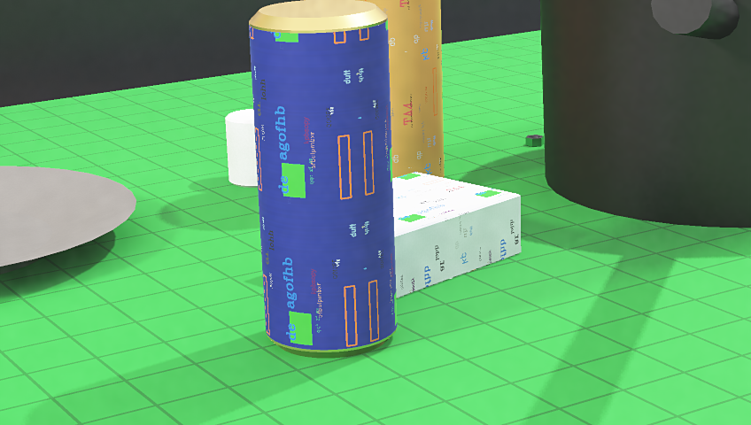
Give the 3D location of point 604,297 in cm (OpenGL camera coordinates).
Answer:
(9.8, -3.6, -67.9)

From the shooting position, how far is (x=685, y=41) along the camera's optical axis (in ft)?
2.457

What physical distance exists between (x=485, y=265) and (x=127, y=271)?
0.544 feet

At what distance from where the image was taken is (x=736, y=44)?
743 millimetres

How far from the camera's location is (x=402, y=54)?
2.643 feet

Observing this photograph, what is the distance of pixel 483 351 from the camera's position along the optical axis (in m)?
0.623

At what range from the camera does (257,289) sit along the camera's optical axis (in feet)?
2.311

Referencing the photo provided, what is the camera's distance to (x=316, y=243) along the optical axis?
1.980 ft

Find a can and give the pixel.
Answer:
(324, 175)

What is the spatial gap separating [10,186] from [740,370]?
421mm

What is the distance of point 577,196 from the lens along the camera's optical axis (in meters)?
0.817

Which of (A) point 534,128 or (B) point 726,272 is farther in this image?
(A) point 534,128

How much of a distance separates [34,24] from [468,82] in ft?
1.122

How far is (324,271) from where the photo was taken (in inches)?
23.88

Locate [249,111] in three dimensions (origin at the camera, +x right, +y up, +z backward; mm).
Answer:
(-70, 56, -883)

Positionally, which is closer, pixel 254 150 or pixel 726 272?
pixel 726 272

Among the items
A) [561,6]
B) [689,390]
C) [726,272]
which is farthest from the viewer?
[561,6]

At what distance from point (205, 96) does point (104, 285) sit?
1.351 feet
